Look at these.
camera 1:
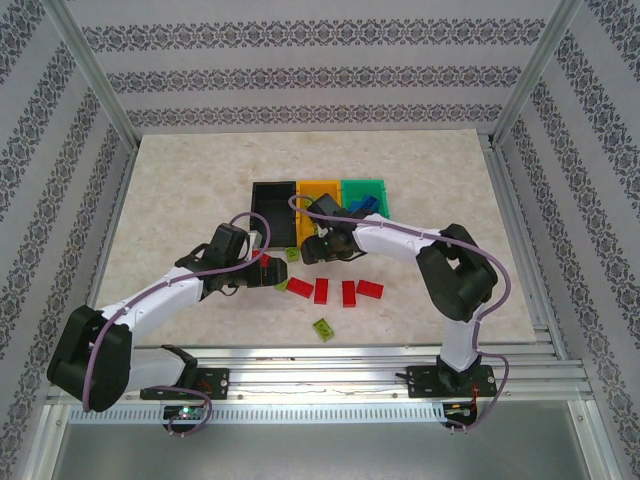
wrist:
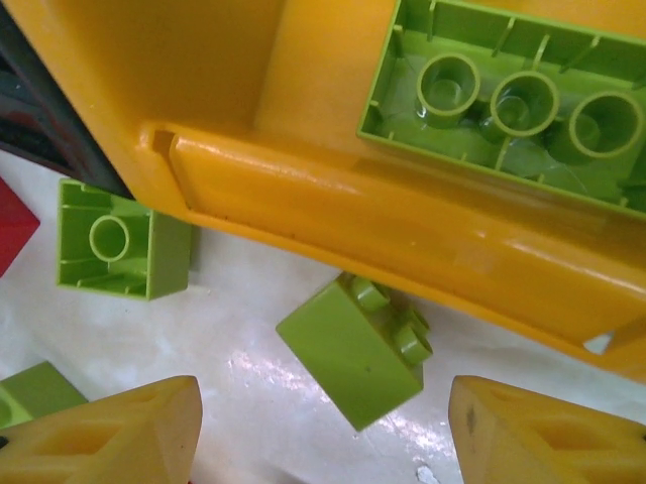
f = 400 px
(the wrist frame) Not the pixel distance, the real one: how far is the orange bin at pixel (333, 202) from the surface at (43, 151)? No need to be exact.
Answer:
approx. 3 inches
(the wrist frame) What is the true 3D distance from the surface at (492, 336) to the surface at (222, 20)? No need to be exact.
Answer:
approx. 4 inches
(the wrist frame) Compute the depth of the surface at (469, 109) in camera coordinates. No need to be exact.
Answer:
approx. 4 inches
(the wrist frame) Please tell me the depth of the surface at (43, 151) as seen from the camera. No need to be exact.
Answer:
approx. 4 inches
